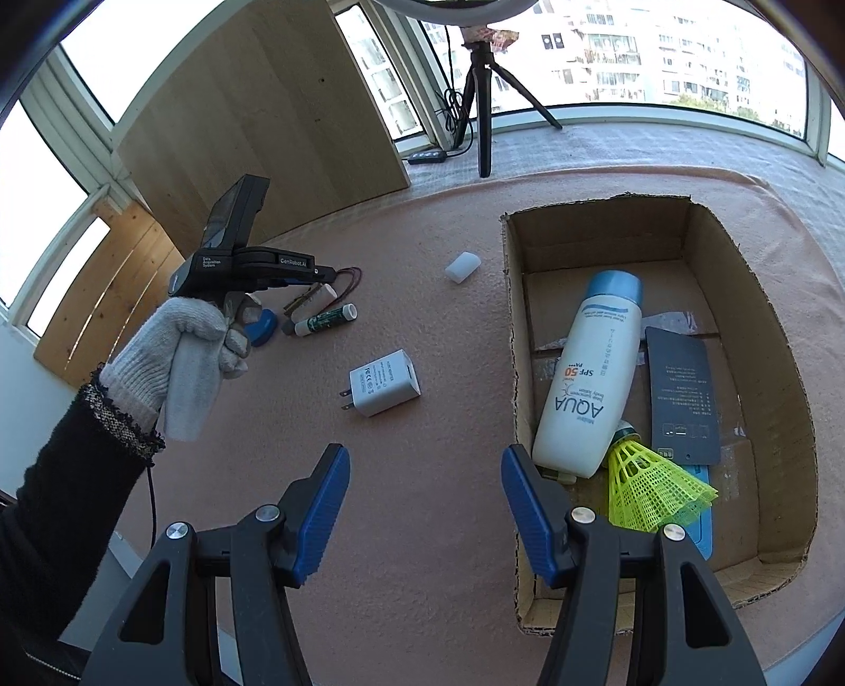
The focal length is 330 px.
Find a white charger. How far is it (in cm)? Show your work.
Pixel: (382, 383)
Opposite edges: (350, 397), (415, 370)
Apparent span = √((415 - 350)² + (397 - 370)²) = 70 px
Actual span ≈ 5.2 cm
Depth = focal length × actual span / apparent span = 330 × 5.2 / 70 = 24.5 cm
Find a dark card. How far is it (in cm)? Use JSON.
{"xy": [682, 396], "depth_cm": 15.7}
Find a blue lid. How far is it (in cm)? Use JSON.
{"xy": [262, 330], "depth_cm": 35.2}
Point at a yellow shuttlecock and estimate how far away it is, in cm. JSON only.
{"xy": [653, 491], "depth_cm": 10.9}
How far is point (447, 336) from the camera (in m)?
0.262
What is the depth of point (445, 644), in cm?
14.8
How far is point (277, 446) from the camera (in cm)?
27.4
